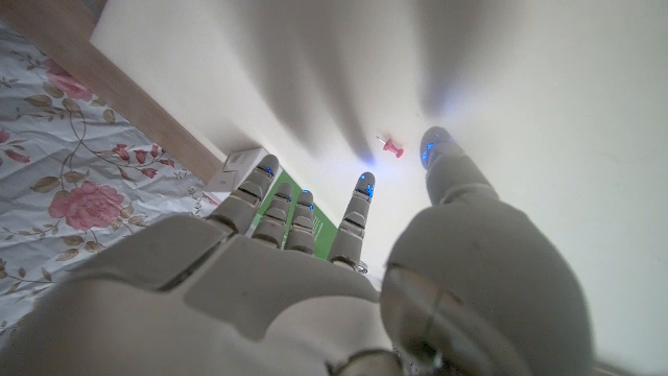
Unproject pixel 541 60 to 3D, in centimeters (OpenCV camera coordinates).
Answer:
(8.6, -5.3, 9.8)

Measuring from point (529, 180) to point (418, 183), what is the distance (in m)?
0.072

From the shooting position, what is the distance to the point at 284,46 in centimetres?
14.7

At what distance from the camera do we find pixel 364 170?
0.213 m

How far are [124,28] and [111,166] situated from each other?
13.14 inches

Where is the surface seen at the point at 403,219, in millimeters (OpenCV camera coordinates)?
(71, 24, 253)

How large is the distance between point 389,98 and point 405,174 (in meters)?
0.068

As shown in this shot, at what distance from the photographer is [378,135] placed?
17.1cm

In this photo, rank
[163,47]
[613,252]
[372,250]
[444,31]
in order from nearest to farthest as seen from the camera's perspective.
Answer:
[444,31] → [613,252] → [163,47] → [372,250]

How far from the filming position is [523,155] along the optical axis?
0.135 meters

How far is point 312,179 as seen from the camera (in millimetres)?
267

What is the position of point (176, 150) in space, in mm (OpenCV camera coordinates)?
(-304, -79, 441)

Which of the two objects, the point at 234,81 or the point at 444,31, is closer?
the point at 444,31

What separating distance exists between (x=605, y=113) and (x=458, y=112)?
59 mm

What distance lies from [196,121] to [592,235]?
36.9cm

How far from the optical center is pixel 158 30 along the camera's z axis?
7.17 inches

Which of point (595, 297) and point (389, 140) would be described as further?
point (595, 297)

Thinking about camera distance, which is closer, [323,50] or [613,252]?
[323,50]

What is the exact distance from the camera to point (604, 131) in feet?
0.355

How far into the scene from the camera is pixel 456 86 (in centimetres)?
12.1

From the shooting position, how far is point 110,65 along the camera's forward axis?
0.949 feet

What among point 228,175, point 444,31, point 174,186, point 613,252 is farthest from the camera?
point 174,186

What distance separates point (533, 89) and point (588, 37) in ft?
0.074
